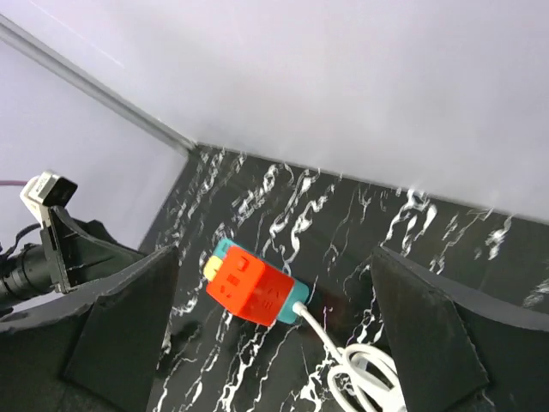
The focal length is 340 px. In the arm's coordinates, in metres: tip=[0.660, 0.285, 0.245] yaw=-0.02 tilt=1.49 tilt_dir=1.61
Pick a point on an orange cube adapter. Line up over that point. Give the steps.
Orange cube adapter: at (252, 289)
Where the gripper would land: (424, 343)
Gap right in the image ≈ -0.128 m
Gap up in the image ≈ 0.053 m
Image right, in the arm's axes = (cos(yaw), sin(yaw)) = (cos(-0.02), sin(-0.02)) = (1.000, -0.020)
Image up, in the arm's axes = (-sin(yaw), cos(yaw)) = (0.020, 1.000)
Move = gap right × image right + gap up × image up = -0.128 × (1.000, -0.020) + 0.053 × (0.020, 1.000) = (-0.127, 0.056) m
Goal = tip + move = (0.660, 0.285) + (-0.127, 0.056) = (0.533, 0.341) m
Distance to move = √((-0.127)² + 0.056²) = 0.139 m
Lined up before moving (within 0.02 m)? 0.139 ≥ 0.02, so no
